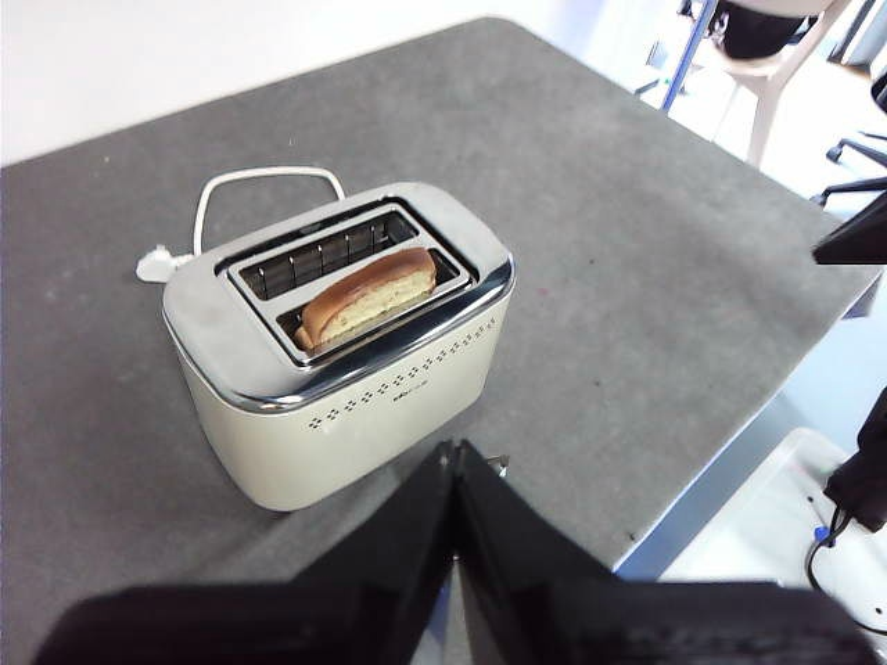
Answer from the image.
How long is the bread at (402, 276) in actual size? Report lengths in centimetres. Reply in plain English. Around 9.9 centimetres, longest side.
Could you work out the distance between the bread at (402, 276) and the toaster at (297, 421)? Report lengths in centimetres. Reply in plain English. approx 11.6 centimetres
